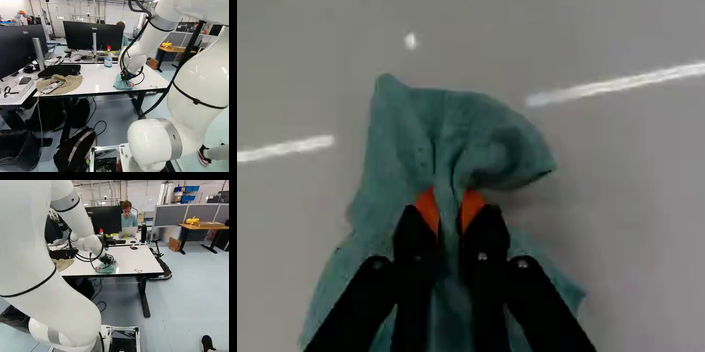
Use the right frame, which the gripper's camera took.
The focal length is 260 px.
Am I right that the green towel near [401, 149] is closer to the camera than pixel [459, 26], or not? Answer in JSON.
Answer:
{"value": true}
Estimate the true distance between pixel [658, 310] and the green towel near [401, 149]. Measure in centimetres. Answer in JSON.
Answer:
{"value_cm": 21.5}
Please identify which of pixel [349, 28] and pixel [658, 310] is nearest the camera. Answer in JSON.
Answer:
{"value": "pixel [658, 310]"}
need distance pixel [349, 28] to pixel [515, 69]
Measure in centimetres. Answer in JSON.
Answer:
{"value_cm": 17.8}
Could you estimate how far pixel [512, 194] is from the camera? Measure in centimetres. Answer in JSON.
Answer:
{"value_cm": 21.6}
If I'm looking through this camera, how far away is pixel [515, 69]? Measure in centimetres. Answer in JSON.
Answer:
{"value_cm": 23.7}
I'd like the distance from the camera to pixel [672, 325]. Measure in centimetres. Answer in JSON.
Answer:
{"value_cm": 19.8}
